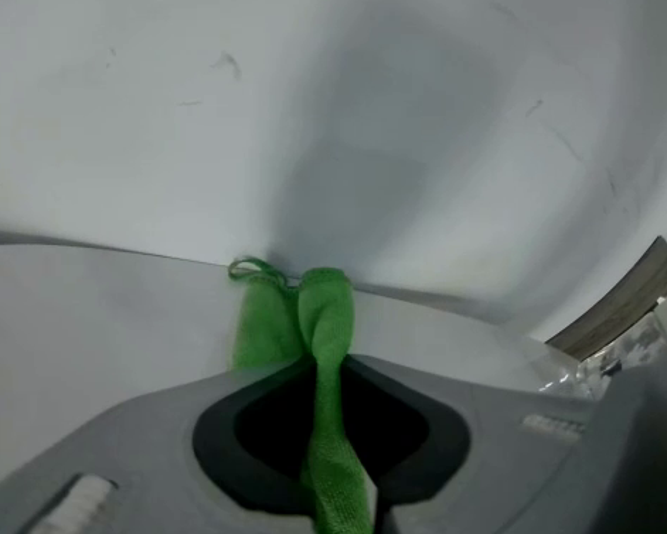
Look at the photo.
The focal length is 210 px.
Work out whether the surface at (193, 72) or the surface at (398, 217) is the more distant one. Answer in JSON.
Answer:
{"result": "surface at (398, 217)"}
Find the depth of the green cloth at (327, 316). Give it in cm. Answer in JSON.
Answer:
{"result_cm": 10.6}
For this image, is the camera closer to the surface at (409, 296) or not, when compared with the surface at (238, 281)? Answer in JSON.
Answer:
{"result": false}
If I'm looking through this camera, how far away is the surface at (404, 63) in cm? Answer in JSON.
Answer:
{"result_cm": 6.4}
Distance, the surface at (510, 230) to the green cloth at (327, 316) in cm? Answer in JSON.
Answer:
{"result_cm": 15.8}
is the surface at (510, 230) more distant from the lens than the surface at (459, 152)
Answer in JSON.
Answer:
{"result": true}
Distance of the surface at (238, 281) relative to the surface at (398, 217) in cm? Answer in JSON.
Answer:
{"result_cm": 11.1}
